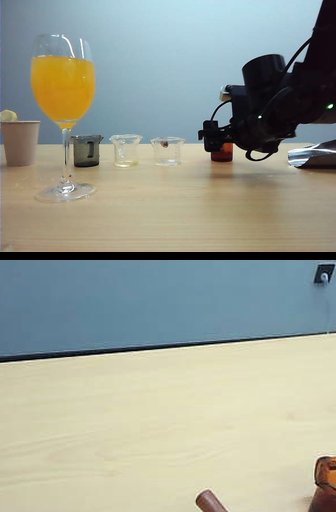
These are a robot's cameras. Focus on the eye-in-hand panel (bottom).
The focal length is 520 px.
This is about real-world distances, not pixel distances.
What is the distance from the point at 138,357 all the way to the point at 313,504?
0.345m

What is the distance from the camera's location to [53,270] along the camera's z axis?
1.824 metres

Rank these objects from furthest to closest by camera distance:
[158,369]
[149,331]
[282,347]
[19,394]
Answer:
1. [149,331]
2. [282,347]
3. [158,369]
4. [19,394]

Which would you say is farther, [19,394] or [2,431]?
[19,394]

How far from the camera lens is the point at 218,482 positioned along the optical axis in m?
0.554

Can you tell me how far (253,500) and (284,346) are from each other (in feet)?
1.185

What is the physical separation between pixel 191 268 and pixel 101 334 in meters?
0.428

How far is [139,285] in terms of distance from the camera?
6.472 ft

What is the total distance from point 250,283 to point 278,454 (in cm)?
164.4

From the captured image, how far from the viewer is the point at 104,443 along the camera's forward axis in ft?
1.932

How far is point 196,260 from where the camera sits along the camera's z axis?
199.8 cm

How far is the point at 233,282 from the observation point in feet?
6.938

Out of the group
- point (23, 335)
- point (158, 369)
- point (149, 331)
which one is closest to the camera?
point (158, 369)

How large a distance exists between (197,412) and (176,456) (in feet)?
0.305

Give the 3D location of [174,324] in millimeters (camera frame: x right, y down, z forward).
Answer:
(29, -250, 2132)

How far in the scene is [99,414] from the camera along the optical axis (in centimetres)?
63.0

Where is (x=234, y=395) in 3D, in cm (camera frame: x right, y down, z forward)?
(9.0, 1.2, 69.7)

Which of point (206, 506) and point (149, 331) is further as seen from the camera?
point (149, 331)

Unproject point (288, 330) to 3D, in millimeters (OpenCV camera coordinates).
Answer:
(561, -261, 2378)

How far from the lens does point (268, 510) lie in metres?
0.527

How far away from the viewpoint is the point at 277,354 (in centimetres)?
80.7

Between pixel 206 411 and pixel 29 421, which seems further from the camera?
pixel 206 411

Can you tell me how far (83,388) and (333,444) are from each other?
324mm
